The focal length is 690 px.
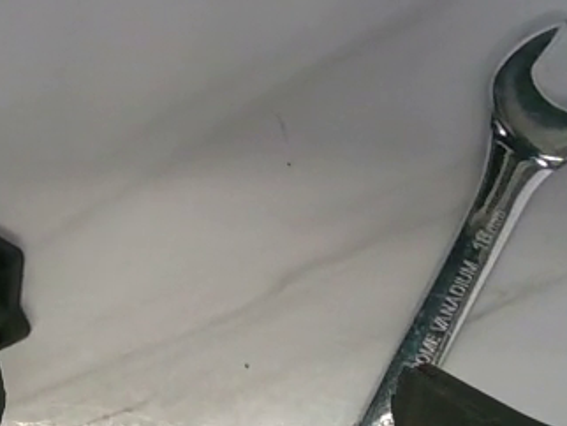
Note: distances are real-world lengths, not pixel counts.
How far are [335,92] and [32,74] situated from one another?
0.10 meters

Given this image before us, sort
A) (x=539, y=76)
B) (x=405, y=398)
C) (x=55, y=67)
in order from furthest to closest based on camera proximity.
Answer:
(x=55, y=67) > (x=539, y=76) > (x=405, y=398)

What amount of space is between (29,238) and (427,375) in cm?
14.6

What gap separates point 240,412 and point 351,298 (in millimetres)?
53

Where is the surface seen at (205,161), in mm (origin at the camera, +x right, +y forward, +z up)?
(-24, 214, 16)

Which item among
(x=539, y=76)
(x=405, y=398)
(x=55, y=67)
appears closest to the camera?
(x=405, y=398)

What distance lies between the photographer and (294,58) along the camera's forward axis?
20.7 centimetres

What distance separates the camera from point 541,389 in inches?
8.13

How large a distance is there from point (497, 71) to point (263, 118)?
0.215 ft

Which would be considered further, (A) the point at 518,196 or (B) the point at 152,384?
(B) the point at 152,384

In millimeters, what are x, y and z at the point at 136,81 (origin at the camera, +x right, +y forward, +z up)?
(-45, 214, 40)

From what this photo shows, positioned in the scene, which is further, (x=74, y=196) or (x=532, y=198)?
(x=74, y=196)

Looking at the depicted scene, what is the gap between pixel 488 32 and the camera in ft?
0.65

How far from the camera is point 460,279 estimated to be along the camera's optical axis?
0.20m

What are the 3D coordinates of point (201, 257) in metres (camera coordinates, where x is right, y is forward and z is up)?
(-0.026, 0.217, -0.014)

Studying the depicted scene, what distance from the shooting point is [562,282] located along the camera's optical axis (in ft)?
0.67

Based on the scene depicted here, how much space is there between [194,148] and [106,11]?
0.05 m

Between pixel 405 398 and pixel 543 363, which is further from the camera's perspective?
pixel 543 363

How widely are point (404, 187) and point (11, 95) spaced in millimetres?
127

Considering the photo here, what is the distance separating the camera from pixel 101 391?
0.743 ft

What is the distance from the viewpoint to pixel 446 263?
0.21 m

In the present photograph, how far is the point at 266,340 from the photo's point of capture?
0.22 m

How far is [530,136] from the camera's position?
19.7 centimetres
